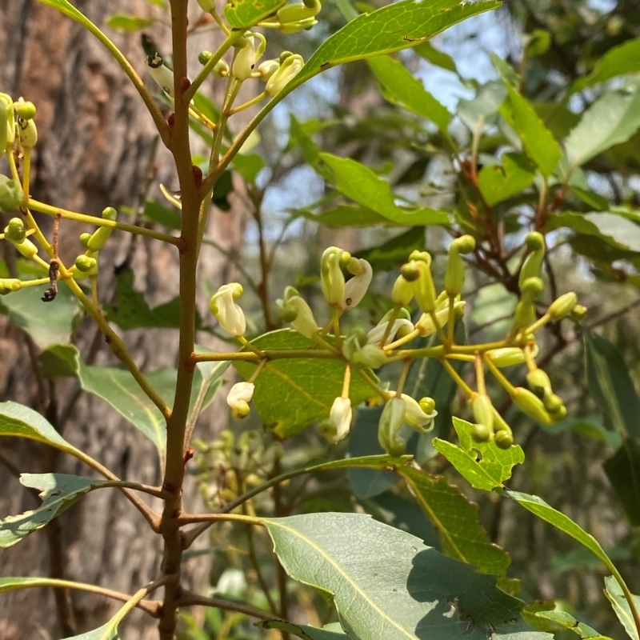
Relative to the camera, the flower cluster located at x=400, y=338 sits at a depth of 191 mm.
